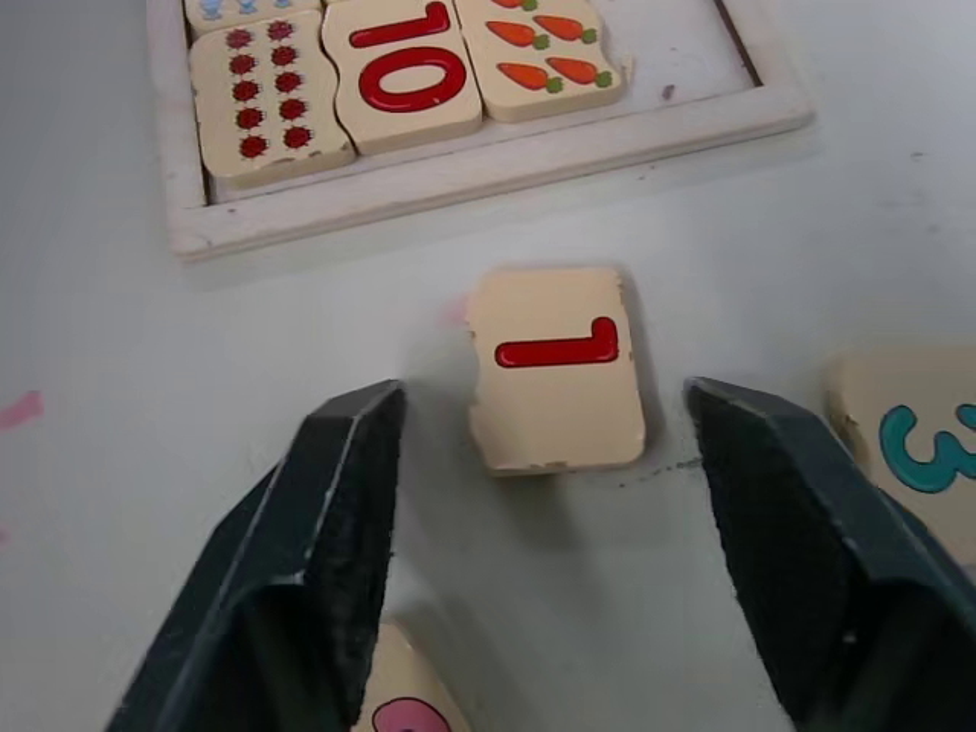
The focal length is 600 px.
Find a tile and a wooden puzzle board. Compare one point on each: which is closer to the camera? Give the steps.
Tile: pixel (557, 400), depth ≈ 9.9 cm
Wooden puzzle board: pixel (693, 98), depth ≈ 12.1 cm
Compare the depths: 9.9 < 12.1
Answer: tile
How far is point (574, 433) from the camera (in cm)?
9.7
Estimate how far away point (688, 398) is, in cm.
10.3
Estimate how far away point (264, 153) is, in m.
0.114
